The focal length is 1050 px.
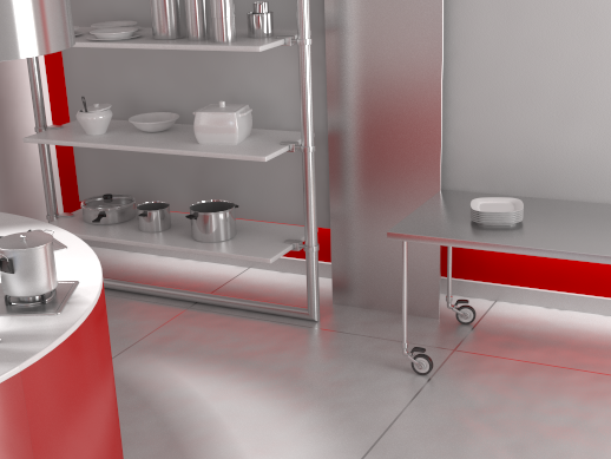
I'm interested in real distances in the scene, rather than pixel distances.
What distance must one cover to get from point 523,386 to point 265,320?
4.75 ft

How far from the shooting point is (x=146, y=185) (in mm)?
6047

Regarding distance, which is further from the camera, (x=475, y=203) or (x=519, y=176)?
(x=519, y=176)

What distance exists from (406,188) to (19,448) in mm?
2792

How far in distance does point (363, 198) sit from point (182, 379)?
134 cm

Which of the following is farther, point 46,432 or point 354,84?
point 354,84

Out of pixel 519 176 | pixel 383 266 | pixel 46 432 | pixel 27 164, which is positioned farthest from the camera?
pixel 27 164

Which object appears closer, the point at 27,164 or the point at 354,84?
the point at 354,84

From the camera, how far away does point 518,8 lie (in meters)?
4.84

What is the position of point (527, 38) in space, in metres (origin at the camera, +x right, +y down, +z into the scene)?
(1.00, -0.86, 4.86)

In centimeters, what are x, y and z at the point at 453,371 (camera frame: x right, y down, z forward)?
(68, 65, 480)

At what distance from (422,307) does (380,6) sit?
1.51 metres

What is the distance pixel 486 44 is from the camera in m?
4.95

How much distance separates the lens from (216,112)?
5196 millimetres

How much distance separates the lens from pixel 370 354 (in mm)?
4997

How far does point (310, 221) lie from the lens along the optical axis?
17.2 ft

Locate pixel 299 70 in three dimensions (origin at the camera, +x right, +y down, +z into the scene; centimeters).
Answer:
(-3, -75, 503)

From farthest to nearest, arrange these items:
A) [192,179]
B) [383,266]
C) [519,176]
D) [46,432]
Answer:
[192,179], [383,266], [519,176], [46,432]

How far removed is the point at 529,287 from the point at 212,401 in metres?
1.89

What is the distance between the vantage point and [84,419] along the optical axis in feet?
10.7

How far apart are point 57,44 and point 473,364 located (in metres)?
2.51

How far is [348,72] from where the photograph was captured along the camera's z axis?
5213mm

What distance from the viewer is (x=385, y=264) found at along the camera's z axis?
5.43 m
